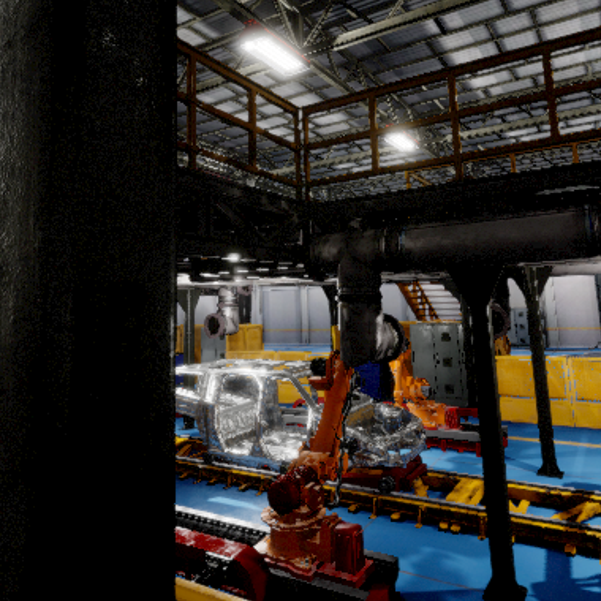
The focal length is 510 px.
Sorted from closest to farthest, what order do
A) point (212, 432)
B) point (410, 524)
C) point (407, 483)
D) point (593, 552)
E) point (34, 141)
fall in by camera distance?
point (34, 141) < point (593, 552) < point (410, 524) < point (407, 483) < point (212, 432)

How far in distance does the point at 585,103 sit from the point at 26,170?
62.2 feet

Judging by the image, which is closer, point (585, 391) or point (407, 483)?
point (407, 483)

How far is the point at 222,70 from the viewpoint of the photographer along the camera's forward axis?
5.21 metres

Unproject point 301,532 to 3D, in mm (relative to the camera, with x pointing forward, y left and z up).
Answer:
(5438, -13, -2232)

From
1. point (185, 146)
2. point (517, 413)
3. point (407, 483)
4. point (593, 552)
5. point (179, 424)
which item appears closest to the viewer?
point (185, 146)

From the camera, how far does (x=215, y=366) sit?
10.1 meters

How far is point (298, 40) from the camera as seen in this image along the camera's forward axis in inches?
390

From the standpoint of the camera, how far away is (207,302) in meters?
41.7

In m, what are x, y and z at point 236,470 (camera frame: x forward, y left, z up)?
(8.98, 1.06, -2.73)

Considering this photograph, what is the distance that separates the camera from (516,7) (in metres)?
10.2

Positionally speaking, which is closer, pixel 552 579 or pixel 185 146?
pixel 185 146

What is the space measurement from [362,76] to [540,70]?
17.1 feet

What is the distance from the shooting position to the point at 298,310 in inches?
1461

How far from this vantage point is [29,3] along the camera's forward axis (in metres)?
1.34

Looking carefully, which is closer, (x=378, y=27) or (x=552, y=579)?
(x=552, y=579)

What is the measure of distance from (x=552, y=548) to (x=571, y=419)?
20.4ft

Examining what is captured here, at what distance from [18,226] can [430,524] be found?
7.01 meters

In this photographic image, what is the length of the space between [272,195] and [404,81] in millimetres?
2099

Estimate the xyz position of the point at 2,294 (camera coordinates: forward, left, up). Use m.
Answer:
(1.37, 0.79, 0.03)

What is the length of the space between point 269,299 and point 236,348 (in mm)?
21048

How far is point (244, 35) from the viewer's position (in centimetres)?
862

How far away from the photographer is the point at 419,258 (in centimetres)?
520
